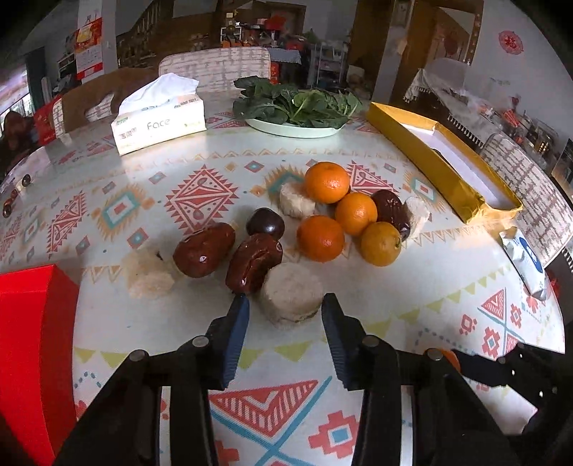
What's farther from the viewpoint: point (202,342) or point (306,80)?
Point (306,80).

What's farther from the viewpoint: point (281,334) or point (247,169)?
Point (247,169).

What's farther from the viewpoint: point (399,264) or point (370,361)?
Point (399,264).

Can you tell if point (231,293) is more than 30cm away from the camera?
Nope.

Point (399,264) from point (370,361), distance?
12cm.

Find the distance between point (247,169) and point (281,334).
18cm.

Measure how far point (231,293) and point (202,342) are from each other.
7cm.

